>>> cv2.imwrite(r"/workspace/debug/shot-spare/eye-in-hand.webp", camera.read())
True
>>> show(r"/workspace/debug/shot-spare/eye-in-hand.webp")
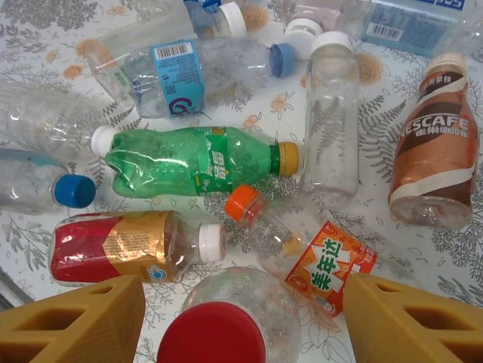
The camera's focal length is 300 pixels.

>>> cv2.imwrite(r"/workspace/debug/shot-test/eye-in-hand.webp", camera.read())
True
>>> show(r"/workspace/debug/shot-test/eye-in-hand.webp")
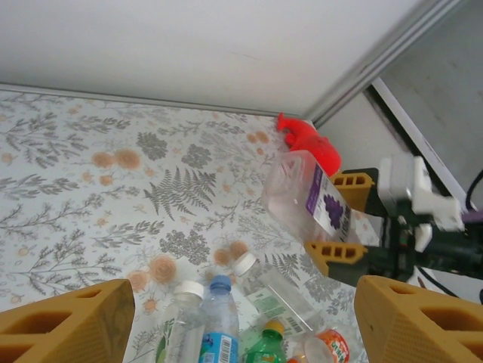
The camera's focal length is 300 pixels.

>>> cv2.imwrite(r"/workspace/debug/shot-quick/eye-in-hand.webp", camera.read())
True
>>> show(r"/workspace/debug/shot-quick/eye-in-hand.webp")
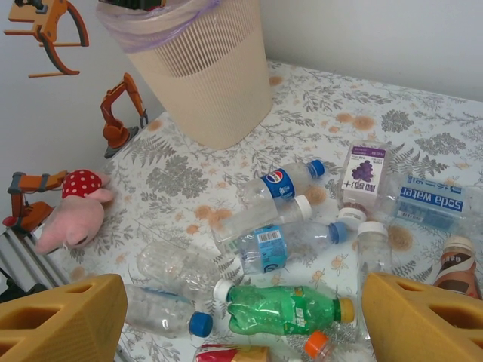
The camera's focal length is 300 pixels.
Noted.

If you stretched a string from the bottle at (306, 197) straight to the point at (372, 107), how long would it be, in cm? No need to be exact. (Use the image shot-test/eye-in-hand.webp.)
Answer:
They're about 78 centimetres apart.
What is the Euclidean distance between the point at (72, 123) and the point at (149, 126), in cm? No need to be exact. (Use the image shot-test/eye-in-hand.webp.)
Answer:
Around 13 centimetres, point to point.
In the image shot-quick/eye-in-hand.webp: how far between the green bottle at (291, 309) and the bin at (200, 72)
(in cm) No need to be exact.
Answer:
It's about 39 centimetres.
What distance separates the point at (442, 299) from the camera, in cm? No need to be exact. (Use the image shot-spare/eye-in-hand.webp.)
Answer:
Depth: 7 centimetres.
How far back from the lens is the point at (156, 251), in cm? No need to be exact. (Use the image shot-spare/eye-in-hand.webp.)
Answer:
Roughly 22 centimetres from the viewpoint.
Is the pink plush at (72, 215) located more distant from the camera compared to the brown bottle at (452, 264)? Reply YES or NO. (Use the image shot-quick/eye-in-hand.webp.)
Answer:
YES
